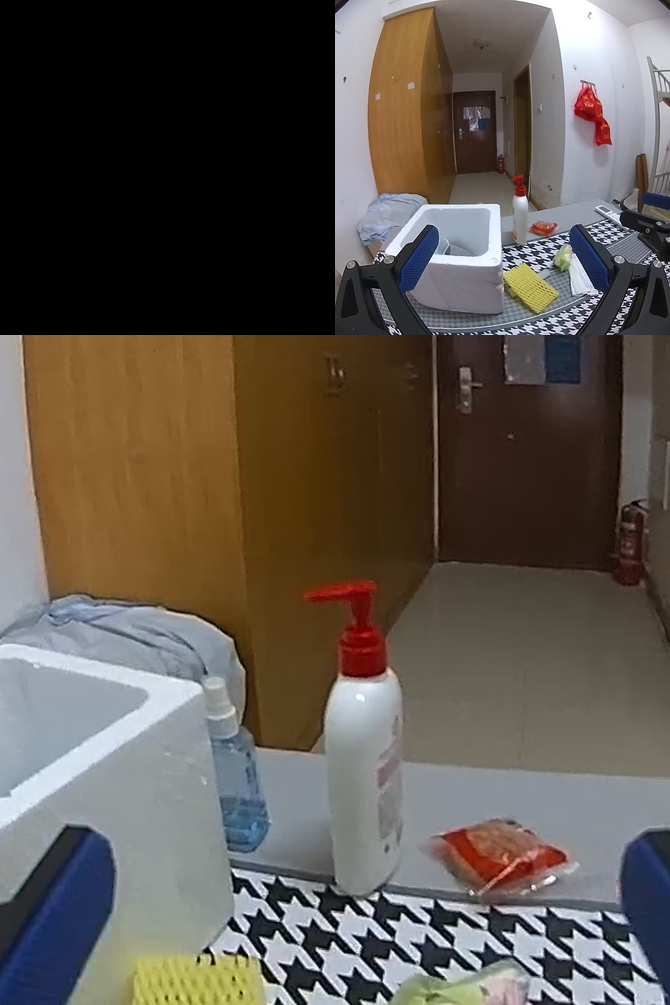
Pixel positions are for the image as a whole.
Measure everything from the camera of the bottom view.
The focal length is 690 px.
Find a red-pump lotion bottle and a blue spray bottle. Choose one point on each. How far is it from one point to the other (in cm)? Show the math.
Red-pump lotion bottle: pixel (364, 768), depth ≈ 39.3 cm
Blue spray bottle: pixel (235, 779), depth ≈ 45.9 cm
Difference in the image plane ≈ 9.1 cm
Depth difference = 45.9 − 39.3 = 6.6 cm
Distance = √(difference in the image plane² + depth difference²) = √(9.1² + 6.6²) = 11.2 cm
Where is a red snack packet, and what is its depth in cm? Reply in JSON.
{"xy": [501, 852], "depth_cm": 42.6}
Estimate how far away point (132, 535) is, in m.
1.562
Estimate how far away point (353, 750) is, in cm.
38.9
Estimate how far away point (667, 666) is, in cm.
255.2
